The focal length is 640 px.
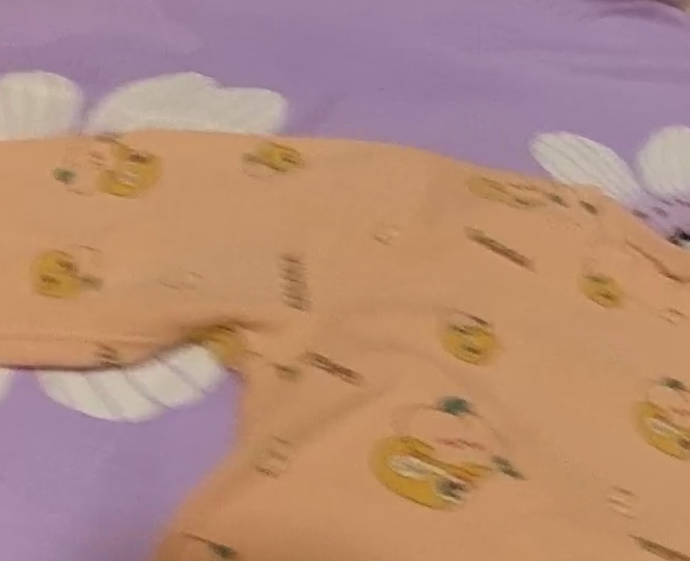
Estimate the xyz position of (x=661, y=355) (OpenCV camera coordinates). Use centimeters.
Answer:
(14.1, 3.0, 26.1)

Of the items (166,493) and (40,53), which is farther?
(40,53)

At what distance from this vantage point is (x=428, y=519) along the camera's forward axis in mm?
185

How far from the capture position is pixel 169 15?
37.2 centimetres

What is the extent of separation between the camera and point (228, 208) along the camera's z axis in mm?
262

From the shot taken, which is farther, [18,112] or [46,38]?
[46,38]

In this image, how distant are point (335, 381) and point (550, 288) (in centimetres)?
11.6

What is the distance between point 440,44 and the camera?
40.2 centimetres

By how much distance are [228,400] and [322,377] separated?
0.104ft

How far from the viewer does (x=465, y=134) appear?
1.140ft

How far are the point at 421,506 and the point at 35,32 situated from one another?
346 mm

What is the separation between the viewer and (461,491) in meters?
0.194

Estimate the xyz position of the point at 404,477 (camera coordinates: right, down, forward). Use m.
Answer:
(0.018, 0.062, 0.193)

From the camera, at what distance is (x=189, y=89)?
1.074ft

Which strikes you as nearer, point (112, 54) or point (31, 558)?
point (31, 558)

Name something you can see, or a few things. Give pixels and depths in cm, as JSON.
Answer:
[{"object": "orange shirt", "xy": [509, 495], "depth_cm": 19.6}, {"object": "purple sheet", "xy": [354, 28], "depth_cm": 39.6}]

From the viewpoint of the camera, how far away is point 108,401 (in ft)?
0.642

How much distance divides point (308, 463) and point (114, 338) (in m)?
0.079
